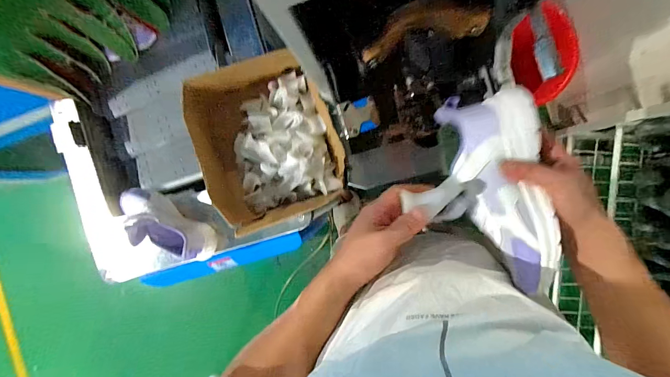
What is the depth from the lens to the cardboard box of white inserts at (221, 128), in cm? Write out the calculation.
Edge pixels: (237, 62), (293, 217)
Physical span across the line of sight ~ 36.0 cm
Span in pixels = sqrt((293 - 237)**2 + (217 - 62)**2) = 165 px
Focal length ~ 320 px
Depth = focal length * physical span / span in pixels = 320 * 36.0 / 165 = 69.8 cm
